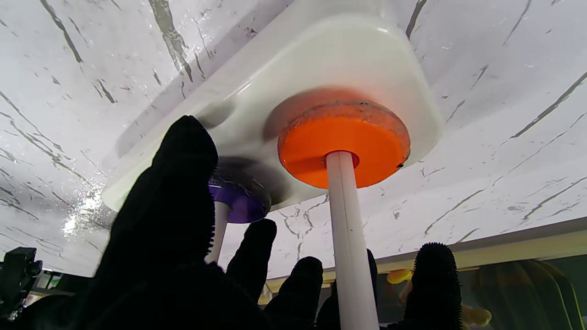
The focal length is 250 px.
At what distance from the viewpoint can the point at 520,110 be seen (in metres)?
0.133

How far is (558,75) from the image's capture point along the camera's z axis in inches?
4.54

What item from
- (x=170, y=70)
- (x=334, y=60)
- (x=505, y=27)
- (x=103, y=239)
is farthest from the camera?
(x=103, y=239)

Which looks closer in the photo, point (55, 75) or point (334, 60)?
point (334, 60)

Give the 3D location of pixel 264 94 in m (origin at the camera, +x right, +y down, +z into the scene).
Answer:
(-0.007, -0.028, 0.090)

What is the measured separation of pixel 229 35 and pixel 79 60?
0.262 ft

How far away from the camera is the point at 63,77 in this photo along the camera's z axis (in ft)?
0.435

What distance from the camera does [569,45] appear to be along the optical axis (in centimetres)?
10.3

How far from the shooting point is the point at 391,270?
1.855ft

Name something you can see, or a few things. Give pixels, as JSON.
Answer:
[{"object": "orange ring", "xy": [344, 144]}]

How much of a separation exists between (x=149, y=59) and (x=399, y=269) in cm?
60.3

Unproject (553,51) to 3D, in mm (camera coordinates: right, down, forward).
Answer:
(117, -53, 106)

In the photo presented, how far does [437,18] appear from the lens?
0.099m

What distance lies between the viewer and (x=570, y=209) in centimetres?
21.7

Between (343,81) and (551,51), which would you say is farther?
(551,51)

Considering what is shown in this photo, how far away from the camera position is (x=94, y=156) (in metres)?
0.192

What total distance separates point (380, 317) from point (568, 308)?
12.23 inches

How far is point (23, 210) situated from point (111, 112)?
259mm
